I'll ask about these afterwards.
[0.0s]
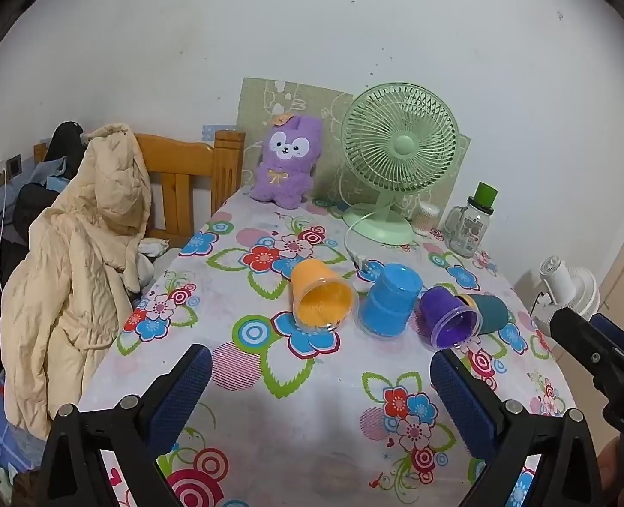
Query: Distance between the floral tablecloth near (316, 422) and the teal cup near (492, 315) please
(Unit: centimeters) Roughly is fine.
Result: 30 centimeters
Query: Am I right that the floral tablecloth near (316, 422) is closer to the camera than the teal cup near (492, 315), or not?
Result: yes
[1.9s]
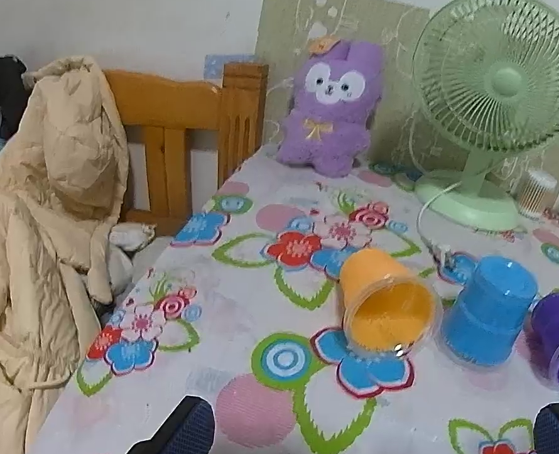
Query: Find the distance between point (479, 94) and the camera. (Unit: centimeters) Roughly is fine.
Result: 38 centimeters
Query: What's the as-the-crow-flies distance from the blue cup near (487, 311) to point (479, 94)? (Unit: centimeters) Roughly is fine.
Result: 26 centimeters
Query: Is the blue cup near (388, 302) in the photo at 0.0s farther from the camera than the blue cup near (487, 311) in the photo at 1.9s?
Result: yes
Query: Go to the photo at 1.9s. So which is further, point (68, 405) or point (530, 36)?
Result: point (530, 36)
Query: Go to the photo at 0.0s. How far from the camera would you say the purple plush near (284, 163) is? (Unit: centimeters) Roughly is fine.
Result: 54 centimeters
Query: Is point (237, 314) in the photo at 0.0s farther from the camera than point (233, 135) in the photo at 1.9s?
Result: no
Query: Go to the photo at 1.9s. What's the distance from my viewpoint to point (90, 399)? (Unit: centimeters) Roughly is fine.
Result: 24 centimeters
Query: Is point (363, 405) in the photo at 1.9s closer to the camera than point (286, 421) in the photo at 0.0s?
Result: no
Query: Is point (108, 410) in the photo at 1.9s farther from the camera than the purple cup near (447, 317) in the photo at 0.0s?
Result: no
